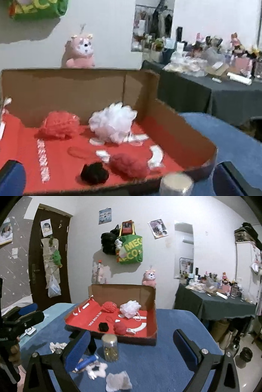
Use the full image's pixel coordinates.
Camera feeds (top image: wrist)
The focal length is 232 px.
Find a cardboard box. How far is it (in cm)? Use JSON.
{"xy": [78, 80], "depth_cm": 50.7}
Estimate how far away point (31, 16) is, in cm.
110.4
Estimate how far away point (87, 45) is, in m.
1.295
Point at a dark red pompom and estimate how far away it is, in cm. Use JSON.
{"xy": [129, 164], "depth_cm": 36.8}
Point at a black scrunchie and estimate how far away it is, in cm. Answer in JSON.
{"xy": [94, 172], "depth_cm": 33.5}
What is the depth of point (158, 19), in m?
1.488
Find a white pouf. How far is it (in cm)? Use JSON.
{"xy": [114, 120], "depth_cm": 46.9}
